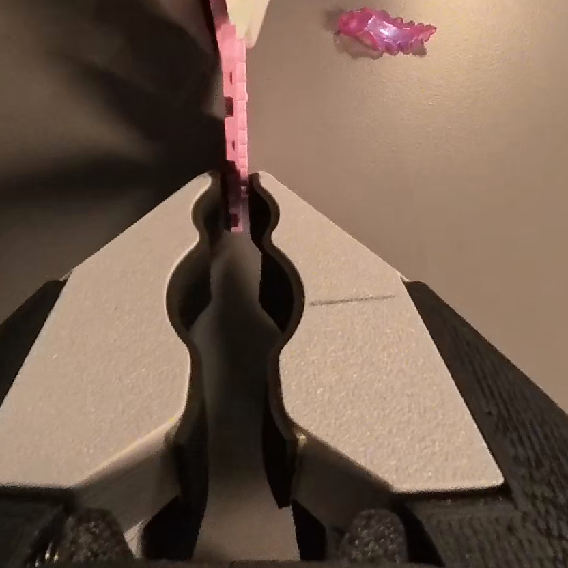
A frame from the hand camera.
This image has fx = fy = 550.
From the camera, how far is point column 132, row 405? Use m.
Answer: 0.07 m
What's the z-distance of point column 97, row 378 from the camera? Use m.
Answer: 0.08 m
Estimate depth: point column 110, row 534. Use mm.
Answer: 61 mm
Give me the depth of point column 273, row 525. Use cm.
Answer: 14 cm
